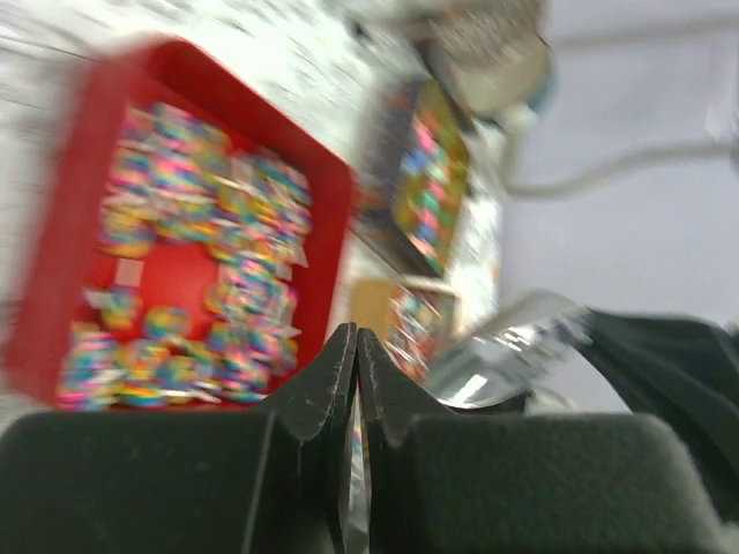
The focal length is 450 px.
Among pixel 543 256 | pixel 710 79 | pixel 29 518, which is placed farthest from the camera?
pixel 543 256

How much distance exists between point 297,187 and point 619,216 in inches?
28.06

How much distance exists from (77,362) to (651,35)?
93.2 cm

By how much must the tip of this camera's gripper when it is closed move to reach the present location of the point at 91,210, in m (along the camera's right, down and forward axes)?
(-0.117, -0.049, 0.048)

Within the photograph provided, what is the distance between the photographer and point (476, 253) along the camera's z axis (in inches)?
30.80

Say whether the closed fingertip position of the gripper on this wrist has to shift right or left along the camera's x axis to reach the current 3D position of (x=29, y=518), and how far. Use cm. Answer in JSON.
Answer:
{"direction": "left", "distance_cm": 2.0}

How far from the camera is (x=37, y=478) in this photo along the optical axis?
3.0 cm

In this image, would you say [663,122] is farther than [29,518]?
Yes

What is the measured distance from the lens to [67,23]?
0.219 m

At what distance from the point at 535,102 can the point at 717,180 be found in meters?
0.443

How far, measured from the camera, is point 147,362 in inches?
10.16

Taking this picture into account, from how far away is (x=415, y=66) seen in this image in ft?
1.725

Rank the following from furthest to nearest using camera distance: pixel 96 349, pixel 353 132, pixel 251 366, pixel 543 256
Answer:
1. pixel 543 256
2. pixel 353 132
3. pixel 251 366
4. pixel 96 349

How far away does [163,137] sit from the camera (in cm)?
26.2

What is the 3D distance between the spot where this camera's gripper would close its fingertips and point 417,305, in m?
0.420

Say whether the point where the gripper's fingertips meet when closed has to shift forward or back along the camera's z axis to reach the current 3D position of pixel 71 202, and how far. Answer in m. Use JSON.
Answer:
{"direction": "forward", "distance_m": 0.057}

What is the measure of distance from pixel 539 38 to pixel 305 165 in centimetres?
30.4

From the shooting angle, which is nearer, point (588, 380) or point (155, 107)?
point (155, 107)

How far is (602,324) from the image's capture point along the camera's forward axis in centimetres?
27.8

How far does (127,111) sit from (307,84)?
19.8cm

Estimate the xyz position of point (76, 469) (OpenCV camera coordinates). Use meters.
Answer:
(-0.019, 0.013, 0.031)

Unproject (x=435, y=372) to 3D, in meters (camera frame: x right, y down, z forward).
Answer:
(0.041, 0.050, 0.247)

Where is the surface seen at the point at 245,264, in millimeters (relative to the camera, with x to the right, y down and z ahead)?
(-81, -11, 319)

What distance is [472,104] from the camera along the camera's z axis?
20.89 inches

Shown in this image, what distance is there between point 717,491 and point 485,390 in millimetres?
122

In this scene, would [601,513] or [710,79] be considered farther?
[710,79]

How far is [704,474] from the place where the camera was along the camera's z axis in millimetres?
228
